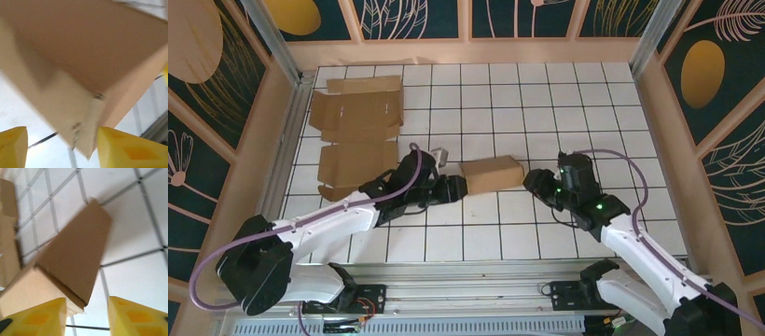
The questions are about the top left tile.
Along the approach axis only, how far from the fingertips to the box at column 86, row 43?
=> The axial distance from the jaws to the box at column 86, row 43 is 4.4 centimeters.
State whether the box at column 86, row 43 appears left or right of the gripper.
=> Relative to the gripper, the box at column 86, row 43 is on the right.
